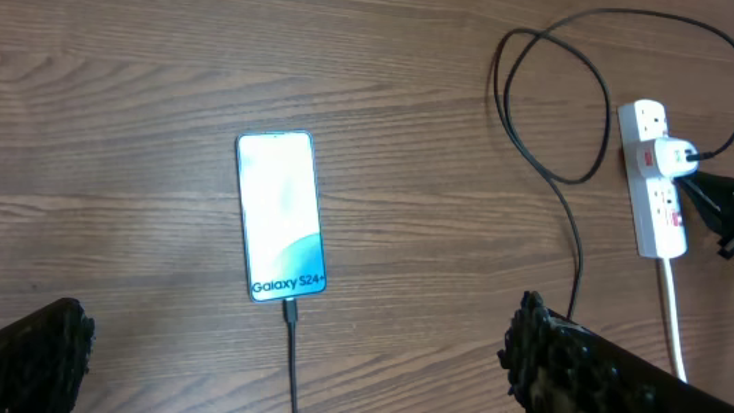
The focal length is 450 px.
### In the image, which direction should the phone be nudged to increase its distance from the socket, left or right?
Left

### Suppose the picture is shown in a mirror. Does the socket then appear on the right?
No

